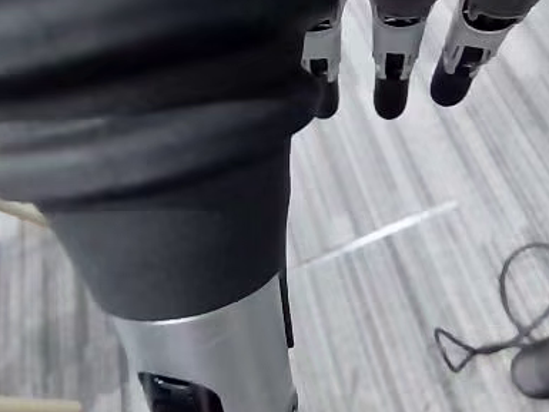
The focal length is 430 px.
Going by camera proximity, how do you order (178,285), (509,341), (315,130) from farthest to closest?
(315,130)
(509,341)
(178,285)

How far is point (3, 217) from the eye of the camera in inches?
42.91

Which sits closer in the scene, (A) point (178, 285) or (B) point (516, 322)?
(A) point (178, 285)

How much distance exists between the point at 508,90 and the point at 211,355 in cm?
76.7

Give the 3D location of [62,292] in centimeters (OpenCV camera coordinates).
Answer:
(-41.6, 17.2, 90.5)

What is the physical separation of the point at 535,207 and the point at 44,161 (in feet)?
2.21

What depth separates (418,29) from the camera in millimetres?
147

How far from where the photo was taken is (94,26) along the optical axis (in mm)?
46

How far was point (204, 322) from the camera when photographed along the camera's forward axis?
6.2cm

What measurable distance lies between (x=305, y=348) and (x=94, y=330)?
414 mm

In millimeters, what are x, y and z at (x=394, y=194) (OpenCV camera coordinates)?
(197, -19, 695)

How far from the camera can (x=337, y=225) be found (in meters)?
0.71

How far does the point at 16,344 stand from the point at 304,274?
0.60m

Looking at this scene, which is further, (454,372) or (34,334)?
(34,334)

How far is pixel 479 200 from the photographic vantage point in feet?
2.07

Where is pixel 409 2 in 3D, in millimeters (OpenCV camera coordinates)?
(39, -59, 123)

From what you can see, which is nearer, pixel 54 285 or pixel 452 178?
pixel 452 178

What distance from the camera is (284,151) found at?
2.42 inches

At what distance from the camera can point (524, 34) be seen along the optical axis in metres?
0.71

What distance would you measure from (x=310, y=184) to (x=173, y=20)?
730mm

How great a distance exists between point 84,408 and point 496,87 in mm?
878

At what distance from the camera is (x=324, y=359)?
0.63m

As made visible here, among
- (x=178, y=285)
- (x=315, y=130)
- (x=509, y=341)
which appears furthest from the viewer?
(x=315, y=130)
